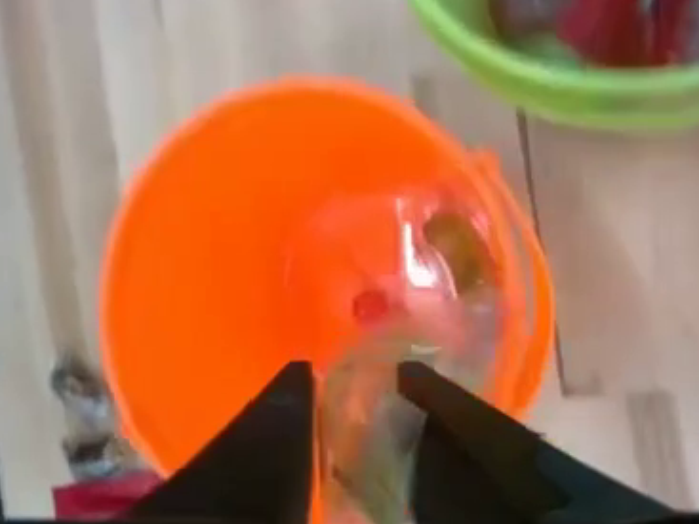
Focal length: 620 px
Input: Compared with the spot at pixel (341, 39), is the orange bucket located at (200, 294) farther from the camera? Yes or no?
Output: No.
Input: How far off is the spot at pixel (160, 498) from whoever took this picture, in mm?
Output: About 60 millimetres.
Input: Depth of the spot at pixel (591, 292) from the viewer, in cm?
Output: Its depth is about 27.0 centimetres.
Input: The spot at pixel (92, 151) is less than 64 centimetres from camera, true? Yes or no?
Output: Yes.
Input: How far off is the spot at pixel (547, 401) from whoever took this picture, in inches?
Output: The camera is 10.9 inches from the spot at pixel (547, 401).
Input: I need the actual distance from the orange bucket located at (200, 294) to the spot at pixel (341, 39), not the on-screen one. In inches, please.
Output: roughly 5.8 inches
